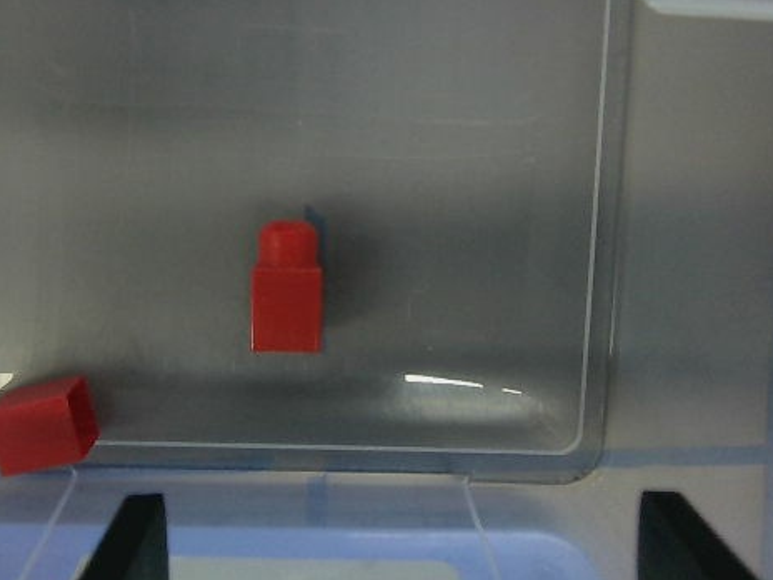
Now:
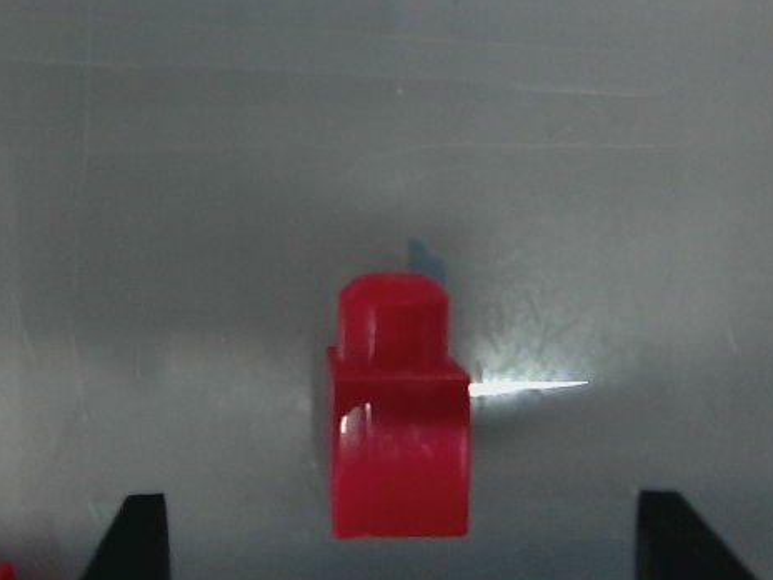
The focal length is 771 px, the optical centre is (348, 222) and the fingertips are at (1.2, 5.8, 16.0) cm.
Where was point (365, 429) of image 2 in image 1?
[268, 295]
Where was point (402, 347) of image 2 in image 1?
[290, 256]
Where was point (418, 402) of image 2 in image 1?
[295, 282]
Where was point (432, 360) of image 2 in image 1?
[306, 263]
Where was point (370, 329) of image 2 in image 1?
[274, 247]
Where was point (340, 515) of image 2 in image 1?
[255, 339]
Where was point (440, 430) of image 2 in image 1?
[306, 297]
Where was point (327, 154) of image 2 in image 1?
[258, 157]
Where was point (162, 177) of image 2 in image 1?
[167, 170]
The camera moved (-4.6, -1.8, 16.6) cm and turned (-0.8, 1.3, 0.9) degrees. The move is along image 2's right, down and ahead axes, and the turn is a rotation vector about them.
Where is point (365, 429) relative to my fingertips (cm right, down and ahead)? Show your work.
Match in image 1: (268, 295)
Lens distortion: small
Without the rotation = (268, 295) rotated by (0.8, -1.3, -0.9) degrees = (251, 286)
Disparity in y = 286 - 429 = -143 px
Pixels from centre = 286 - 222 = 64 px
Depth = (focal length × move down - pixels from centre × move ahead) / disparity = (771 × (-1.8) - 64 × 16.6) / (-143) = (-1387.8 - 1062.4) / (-143) = -2450.2 / (-143) = 17.1 cm
Right of the camera = (x - centre x) × depth / focal length = (365 - 348) × 17.1 / 771 = 0.4 cm
Down from the camera = (y - centre y) × depth / focal length = (429 - 222) × 17.1 / 771 = 4.6 cm
Offset = (right, down, depth) - fingertips = (0.4, 4.6, 17.1) - (1.2, 5.8, 16.0) = (-0.8, -1.2, 1.1) cm
Would closing now pinch that exact spot? maybe
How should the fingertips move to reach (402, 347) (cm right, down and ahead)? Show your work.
Match in image 1: (290, 256)
Lens distortion: small
Without the rotation = (290, 256) rotated by (0.8, -1.3, -0.9) degrees = (273, 246)
Disparity in x = 273 - 402 = -129 px
Pixels from centre = 273 - 348 = -75 px
Depth = (focal length × move right - pixels from centre × move ahead) / disparity = (771 × (-4.6) - (-75) × 16.6) / (-129) = (-3546.6 - (-1245)) / (-129) = -2301.6 / (-129) = 17.8 cm
Right of the camera = (x - centre x) × depth / focal length = (402 - 348) × 17.8 / 771 = 1.2 cm
Down from the camera = (y - centre y) × depth / focal length = (347 - 222) × 17.8 / 771 = 2.9 cm
Offset = (right, down, depth) - fingertips = (1.2, 2.9, 17.8) - (1.2, 5.8, 16.0) = (0.0, -2.9, 1.8) cm
Would closing now pinch that exact spot? no
